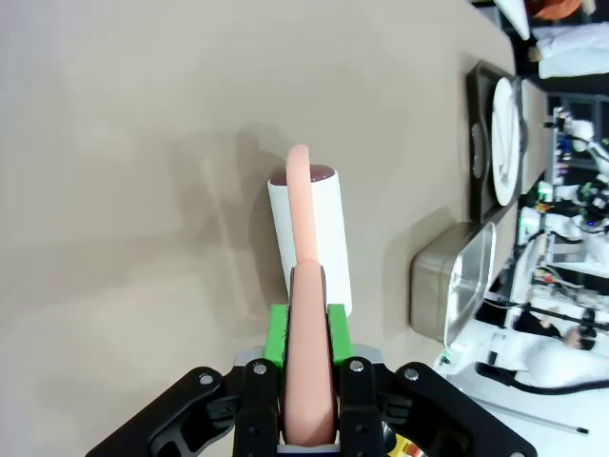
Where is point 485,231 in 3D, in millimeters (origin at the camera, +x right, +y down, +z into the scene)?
(270, -3, 463)

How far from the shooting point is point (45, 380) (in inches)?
5.33

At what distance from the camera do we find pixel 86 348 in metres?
0.153

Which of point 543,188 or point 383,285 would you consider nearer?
point 383,285

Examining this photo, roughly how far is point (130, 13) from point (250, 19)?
0.081 metres

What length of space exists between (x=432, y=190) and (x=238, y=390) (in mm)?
369

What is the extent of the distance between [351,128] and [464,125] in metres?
0.289

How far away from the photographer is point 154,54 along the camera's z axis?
0.157 m

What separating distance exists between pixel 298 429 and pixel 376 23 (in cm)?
33.1

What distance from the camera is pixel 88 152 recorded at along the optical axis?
5.63 inches

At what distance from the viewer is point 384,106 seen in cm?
30.9

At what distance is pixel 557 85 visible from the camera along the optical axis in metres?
3.210

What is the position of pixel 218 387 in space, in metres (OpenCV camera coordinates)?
(-0.026, 0.047, 0.097)

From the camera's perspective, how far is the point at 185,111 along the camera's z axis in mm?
177

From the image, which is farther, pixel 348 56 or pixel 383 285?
pixel 383 285

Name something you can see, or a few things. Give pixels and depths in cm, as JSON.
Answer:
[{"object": "roll", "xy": [331, 243], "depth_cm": 19.5}]

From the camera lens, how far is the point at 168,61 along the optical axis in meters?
0.163

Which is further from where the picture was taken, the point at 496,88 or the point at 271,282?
the point at 496,88
